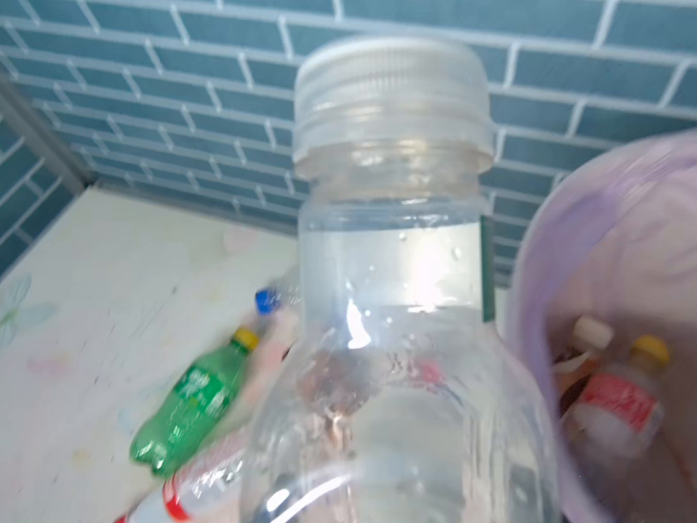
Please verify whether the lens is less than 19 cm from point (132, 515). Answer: No.
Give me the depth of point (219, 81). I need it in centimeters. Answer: 50.3 cm.
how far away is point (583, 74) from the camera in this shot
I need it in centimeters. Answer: 32.3 cm.
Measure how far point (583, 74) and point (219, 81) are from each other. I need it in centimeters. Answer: 38.9 cm.
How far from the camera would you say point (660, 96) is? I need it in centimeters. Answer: 31.1 cm.
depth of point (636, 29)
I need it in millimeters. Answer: 283 mm.
